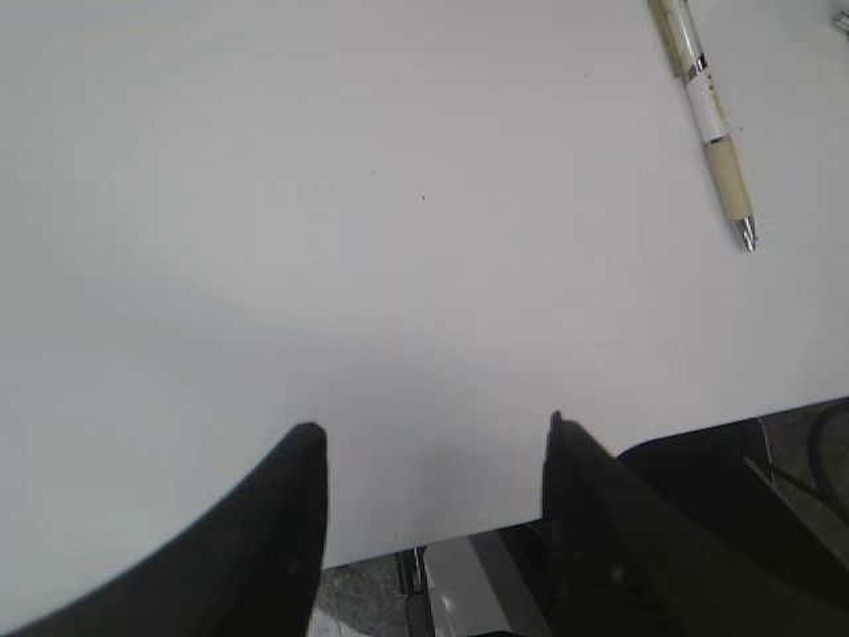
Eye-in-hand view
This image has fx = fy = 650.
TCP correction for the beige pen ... 11 cm to the right, 8 cm up
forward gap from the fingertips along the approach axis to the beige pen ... 23 cm
